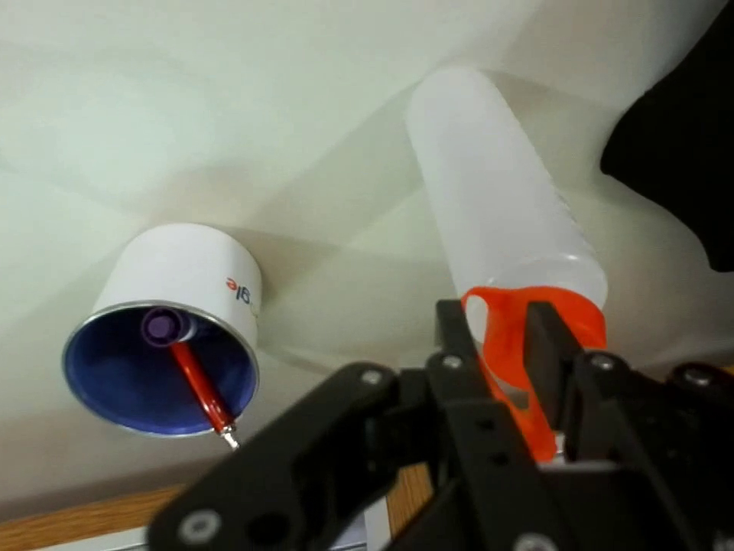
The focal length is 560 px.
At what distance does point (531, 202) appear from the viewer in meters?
0.19

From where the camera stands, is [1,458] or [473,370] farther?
[1,458]

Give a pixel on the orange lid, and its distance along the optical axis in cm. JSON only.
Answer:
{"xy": [579, 316], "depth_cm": 16.9}

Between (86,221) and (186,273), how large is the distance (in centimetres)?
9.5

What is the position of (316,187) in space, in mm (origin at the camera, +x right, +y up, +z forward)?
(-30, 53, 339)

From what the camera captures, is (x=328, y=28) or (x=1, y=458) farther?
(x=1, y=458)

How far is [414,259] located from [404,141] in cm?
8.2

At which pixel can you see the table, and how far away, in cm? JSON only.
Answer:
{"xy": [241, 100], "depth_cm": 30.8}

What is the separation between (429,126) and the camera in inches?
10.37

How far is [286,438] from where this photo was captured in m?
0.10

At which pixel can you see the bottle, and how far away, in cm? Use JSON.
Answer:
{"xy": [495, 192], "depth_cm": 20.0}

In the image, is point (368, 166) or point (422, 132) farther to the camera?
point (368, 166)

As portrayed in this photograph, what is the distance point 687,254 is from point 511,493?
0.37 metres

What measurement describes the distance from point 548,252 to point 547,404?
1.99 inches

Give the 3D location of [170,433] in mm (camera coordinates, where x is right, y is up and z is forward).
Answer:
(-107, -87, 312)

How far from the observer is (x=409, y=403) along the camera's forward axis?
121mm

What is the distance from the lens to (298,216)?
347mm

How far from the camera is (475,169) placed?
0.707 ft

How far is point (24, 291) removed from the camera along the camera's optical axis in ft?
1.19

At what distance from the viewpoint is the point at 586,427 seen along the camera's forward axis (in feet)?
0.39
